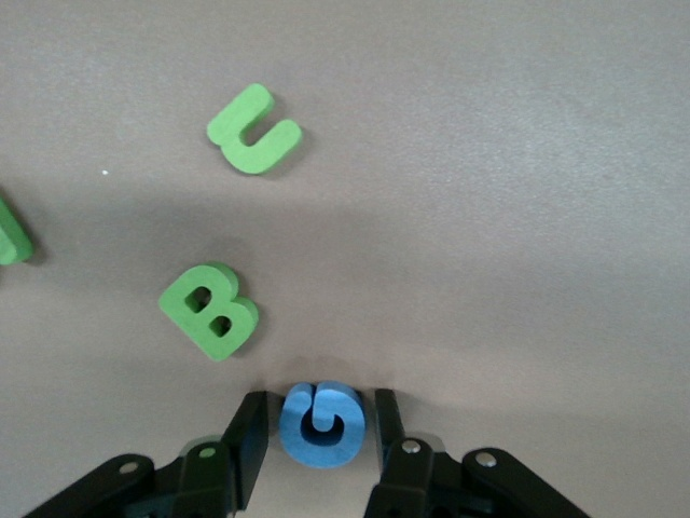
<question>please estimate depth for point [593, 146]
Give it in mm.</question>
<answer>Estimated at 141 mm.</answer>
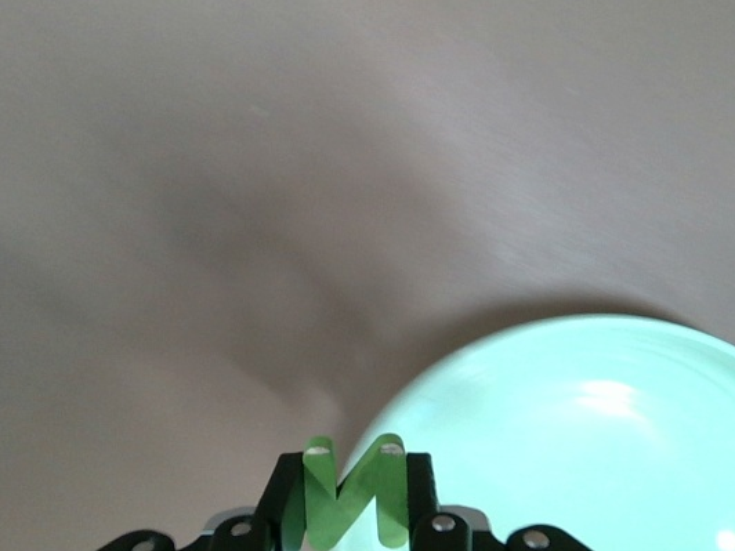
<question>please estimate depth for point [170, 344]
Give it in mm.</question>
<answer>Estimated at 227 mm.</answer>
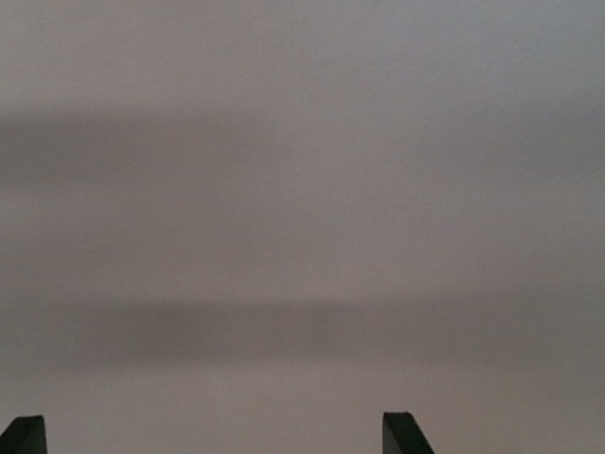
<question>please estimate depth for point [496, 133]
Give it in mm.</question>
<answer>Estimated at 246 mm.</answer>
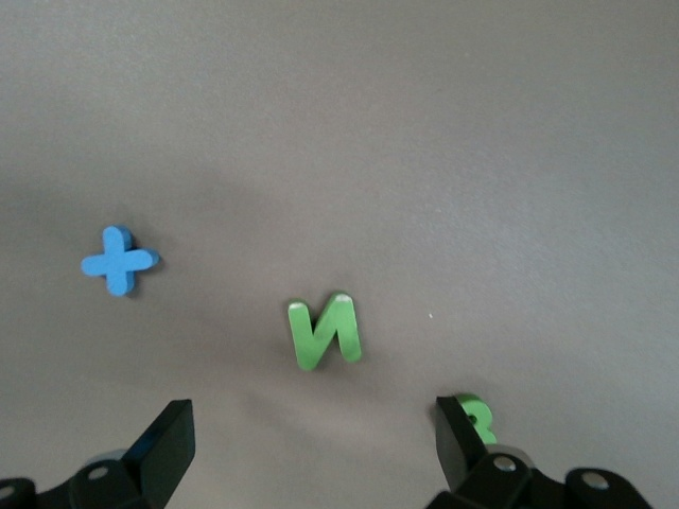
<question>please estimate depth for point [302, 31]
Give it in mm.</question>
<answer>Estimated at 181 mm.</answer>
